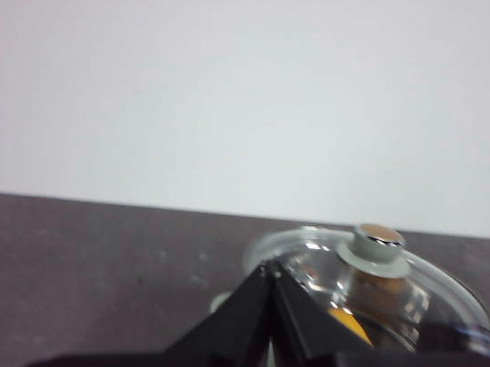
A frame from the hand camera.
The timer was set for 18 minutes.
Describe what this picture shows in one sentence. A clear, rounded lid with a metal-topped knob sits on a dark surface in front of a plain white background, with dark gripper fingers in the foreground.
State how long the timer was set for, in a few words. 18 minutes
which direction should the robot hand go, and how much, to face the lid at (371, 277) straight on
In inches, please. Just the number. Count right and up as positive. (+3.5, -4.9)
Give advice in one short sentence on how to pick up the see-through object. Grasp it by the knob on top and lift it gently.
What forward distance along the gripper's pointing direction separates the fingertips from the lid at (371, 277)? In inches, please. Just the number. 7.7
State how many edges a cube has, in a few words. Twelve edges
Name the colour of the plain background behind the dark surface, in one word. White
